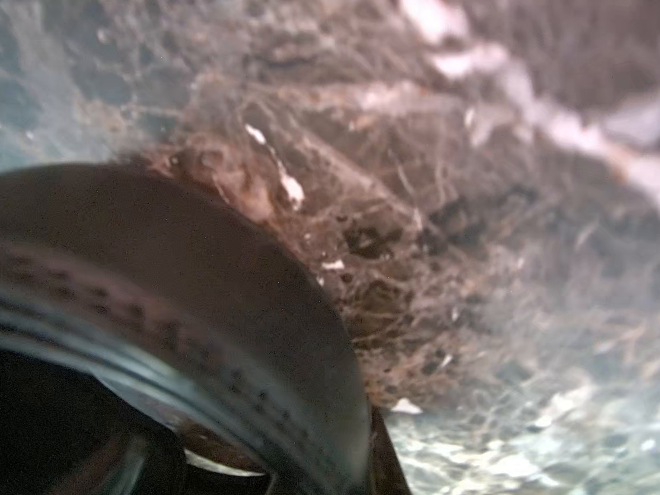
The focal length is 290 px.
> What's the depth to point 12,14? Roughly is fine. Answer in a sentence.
Relative to the camera, point 12,14 sits at a depth of 6 centimeters.
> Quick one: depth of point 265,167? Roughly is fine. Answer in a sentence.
Point 265,167 lies at roughly 7 centimeters from the camera.
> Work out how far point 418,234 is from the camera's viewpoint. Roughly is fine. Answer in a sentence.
In this image, the depth of point 418,234 is roughly 7 centimeters.
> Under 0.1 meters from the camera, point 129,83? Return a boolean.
True
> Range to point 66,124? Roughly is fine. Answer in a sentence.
Point 66,124 lies at roughly 7 centimeters from the camera.
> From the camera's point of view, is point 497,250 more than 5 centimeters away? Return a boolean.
True
